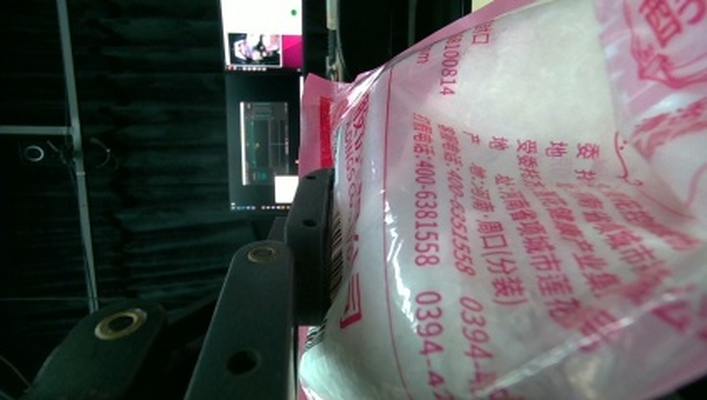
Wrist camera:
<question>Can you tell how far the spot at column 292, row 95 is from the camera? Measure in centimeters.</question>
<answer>Looks like 200.2 cm.</answer>
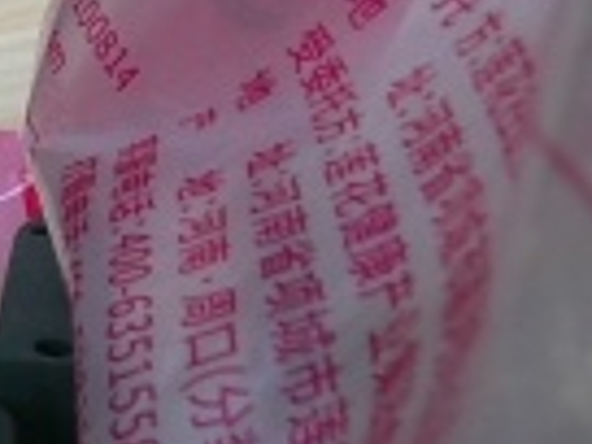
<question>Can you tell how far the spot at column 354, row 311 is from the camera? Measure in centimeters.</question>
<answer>Looks like 8.4 cm.</answer>
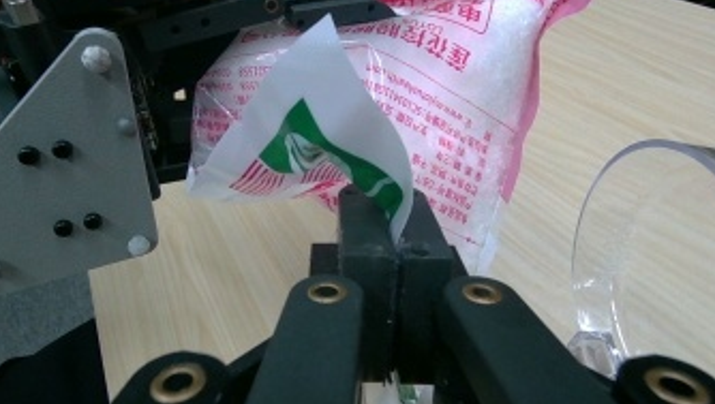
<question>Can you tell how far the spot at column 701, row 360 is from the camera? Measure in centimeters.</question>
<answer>Looks like 24.6 cm.</answer>
